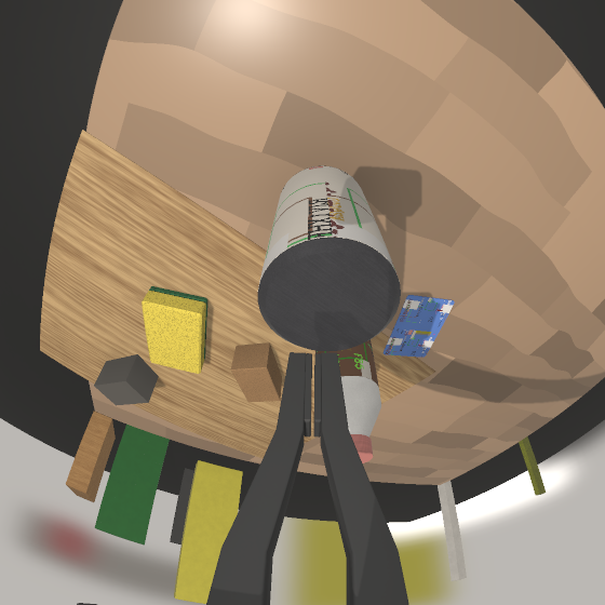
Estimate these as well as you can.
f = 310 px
As seen in the photo, which lies farther from the camera: the can at [326, 265] or the box at [257, 372]?
a: the box
b: the can
=> a
Say the depth of the card at [417, 325].
a: 14.5 centimeters
b: 31.0 centimeters
c: 66.3 centimeters
=> b
What distance is the block at [126, 380] from the camera at?
a: 32.3 centimeters
b: 69.7 centimeters
=> a
Is the surface at [546, 344] at a shallower depth than the surface at [234, 288]?
a: Yes
b: No
=> b
farther from camera: the surface at [326, 44] than the sponge at [175, 328]?
a: No
b: Yes
=> a
So how far away from us is the surface at [340, 295] in this picture?
a: 13.4 centimeters
b: 19.3 centimeters
c: 9.3 centimeters
d: 6.4 centimeters
=> a
Depth to the surface at [469, 300], please.
a: 46.3 centimeters
b: 28.9 centimeters
=> b
Say the depth of the surface at [360, 331].
a: 7.3 centimeters
b: 10.4 centimeters
c: 5.1 centimeters
d: 14.8 centimeters
=> d
